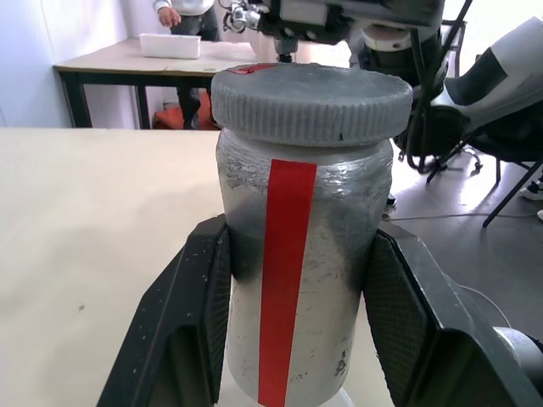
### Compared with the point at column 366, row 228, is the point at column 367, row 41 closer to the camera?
No.

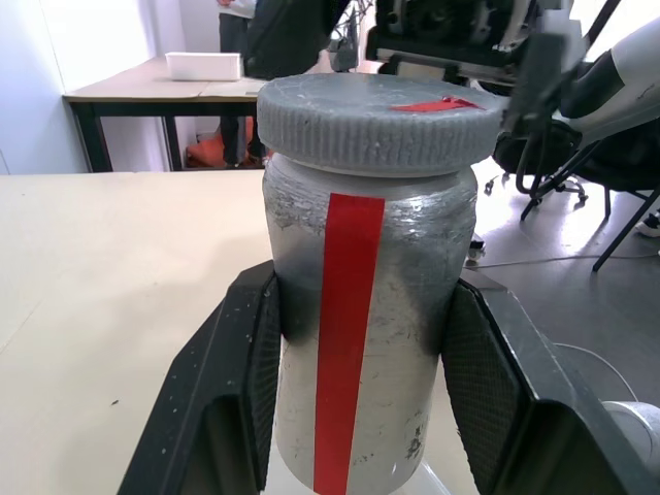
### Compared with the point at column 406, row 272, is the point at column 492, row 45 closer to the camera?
No.

